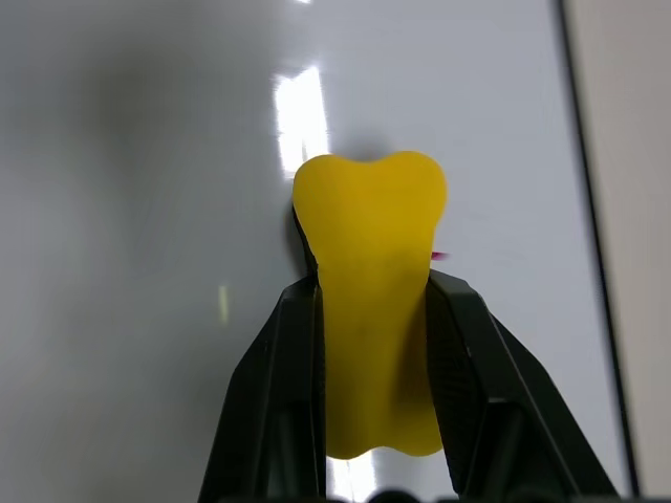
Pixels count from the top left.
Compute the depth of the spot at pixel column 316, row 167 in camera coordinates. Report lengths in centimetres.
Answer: 9.2 centimetres
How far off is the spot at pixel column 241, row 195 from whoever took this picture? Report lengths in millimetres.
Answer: 107 millimetres
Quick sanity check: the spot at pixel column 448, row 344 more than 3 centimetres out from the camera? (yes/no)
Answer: yes
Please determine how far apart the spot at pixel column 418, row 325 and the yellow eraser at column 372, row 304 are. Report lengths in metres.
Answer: 0.011 metres
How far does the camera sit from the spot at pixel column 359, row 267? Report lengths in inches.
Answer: 3.5 inches
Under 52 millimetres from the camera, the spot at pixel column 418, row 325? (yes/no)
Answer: no
